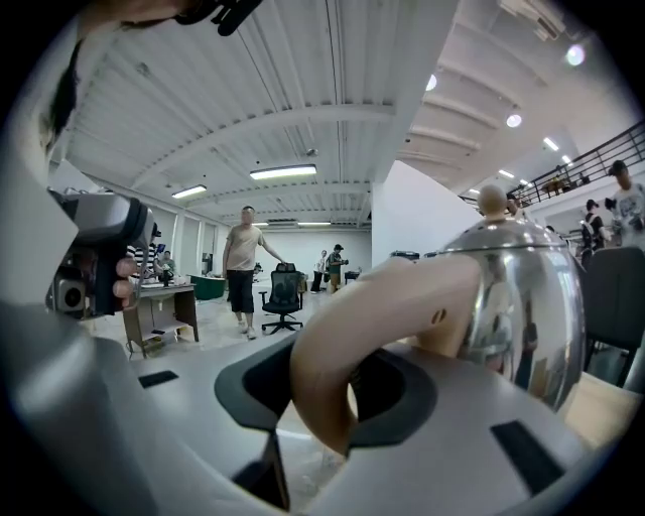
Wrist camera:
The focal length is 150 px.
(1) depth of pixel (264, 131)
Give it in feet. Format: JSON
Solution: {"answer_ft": 5.5}
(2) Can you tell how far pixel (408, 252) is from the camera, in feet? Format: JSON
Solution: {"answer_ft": 8.5}
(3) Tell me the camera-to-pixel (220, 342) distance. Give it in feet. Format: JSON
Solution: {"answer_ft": 5.2}
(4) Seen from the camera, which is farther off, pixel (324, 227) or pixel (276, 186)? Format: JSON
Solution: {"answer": "pixel (324, 227)"}
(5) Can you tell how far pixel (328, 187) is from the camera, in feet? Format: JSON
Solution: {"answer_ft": 10.4}
